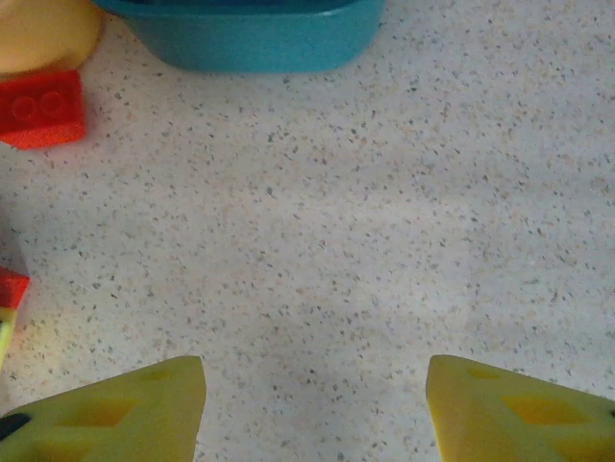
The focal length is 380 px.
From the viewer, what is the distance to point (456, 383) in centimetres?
7.6

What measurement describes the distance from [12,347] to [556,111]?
1.093 feet

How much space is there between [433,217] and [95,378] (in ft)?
0.67

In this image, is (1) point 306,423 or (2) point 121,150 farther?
(2) point 121,150

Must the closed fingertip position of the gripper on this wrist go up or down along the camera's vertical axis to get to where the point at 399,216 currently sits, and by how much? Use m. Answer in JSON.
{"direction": "up", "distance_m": 0.045}

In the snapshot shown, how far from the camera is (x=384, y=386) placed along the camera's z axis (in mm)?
194

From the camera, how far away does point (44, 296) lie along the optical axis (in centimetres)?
21.0

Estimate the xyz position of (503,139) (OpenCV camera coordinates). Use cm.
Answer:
(11.0, -5.4, 21.1)

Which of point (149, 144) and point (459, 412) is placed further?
point (149, 144)

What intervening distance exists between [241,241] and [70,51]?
0.476ft

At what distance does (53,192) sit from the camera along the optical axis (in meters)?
0.22

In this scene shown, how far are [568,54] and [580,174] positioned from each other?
0.238 ft

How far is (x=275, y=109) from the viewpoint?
0.22 metres

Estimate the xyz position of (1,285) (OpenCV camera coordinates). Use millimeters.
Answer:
(-165, 27, 200)

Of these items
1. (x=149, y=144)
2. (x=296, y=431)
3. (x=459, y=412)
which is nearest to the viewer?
(x=459, y=412)

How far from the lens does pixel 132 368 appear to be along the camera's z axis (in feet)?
0.66

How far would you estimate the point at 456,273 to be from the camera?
20.1 centimetres

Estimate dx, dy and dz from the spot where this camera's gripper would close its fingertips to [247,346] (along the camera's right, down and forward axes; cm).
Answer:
(-3.4, 2.5, 10.7)

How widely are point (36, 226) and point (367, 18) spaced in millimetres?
214

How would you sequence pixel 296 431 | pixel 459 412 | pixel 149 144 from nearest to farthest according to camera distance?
pixel 459 412 < pixel 296 431 < pixel 149 144

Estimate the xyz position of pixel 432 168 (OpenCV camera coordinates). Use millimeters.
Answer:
(69, -37, 210)

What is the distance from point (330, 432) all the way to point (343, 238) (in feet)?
0.33

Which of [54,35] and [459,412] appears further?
[54,35]

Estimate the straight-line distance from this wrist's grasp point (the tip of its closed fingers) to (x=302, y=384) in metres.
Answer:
0.11

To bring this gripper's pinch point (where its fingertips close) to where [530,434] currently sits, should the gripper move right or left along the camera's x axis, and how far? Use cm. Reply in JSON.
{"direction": "right", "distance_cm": 3.3}

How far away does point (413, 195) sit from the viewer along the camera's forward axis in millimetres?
208

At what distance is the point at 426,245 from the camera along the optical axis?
0.669 ft
